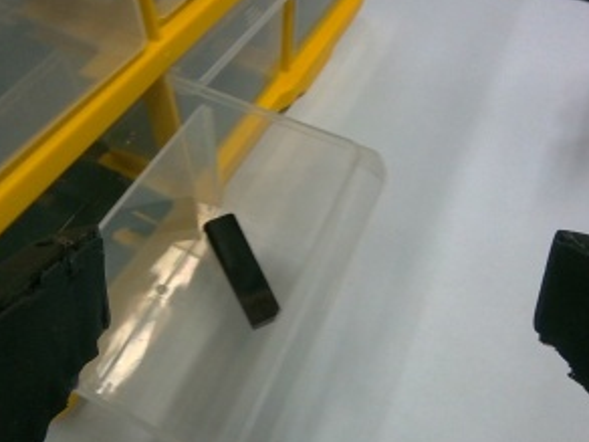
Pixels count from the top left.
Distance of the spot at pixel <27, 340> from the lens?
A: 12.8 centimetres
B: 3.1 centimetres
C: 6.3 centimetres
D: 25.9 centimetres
C
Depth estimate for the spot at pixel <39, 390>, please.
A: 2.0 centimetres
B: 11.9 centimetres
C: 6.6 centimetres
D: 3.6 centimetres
C
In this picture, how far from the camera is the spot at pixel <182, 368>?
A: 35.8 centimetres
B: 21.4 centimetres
B
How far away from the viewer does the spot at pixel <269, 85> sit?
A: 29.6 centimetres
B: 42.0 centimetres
A
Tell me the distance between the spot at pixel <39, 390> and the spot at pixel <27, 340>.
0.9 centimetres
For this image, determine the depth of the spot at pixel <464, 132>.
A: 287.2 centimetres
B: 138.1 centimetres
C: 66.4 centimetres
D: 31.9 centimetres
D
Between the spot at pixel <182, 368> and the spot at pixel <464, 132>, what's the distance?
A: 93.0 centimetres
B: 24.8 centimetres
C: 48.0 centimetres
B
